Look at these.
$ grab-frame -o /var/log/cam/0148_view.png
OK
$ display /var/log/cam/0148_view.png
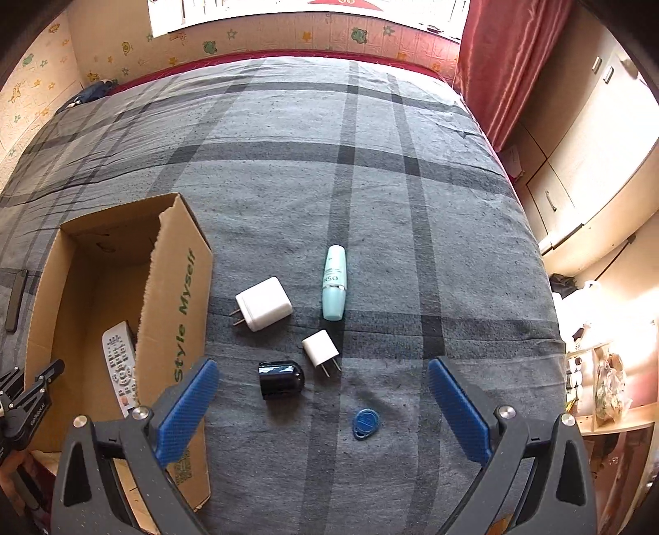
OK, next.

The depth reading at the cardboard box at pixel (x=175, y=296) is 19.3cm.
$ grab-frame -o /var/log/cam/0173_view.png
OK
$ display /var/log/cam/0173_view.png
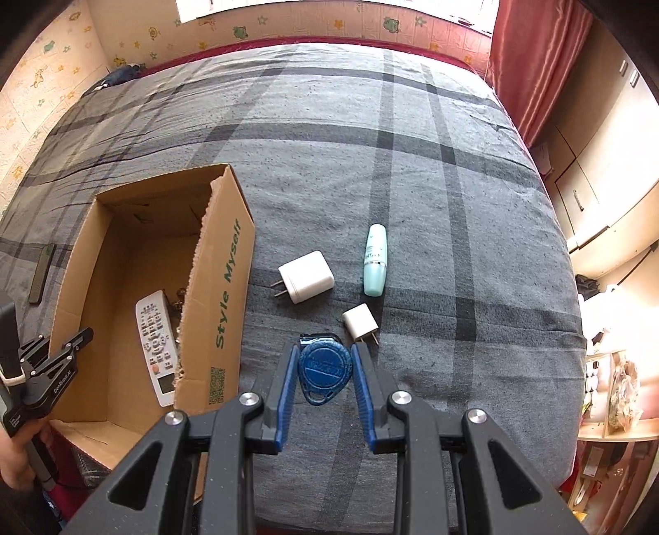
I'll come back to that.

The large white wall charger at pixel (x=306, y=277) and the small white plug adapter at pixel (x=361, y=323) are 7.6cm apart.
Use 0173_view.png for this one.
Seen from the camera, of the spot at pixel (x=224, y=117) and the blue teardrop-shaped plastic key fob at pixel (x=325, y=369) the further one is the spot at pixel (x=224, y=117).
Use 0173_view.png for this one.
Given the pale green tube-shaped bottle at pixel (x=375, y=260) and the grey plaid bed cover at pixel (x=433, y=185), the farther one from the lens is the grey plaid bed cover.
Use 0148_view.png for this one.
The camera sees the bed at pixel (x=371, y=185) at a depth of 36.6cm.
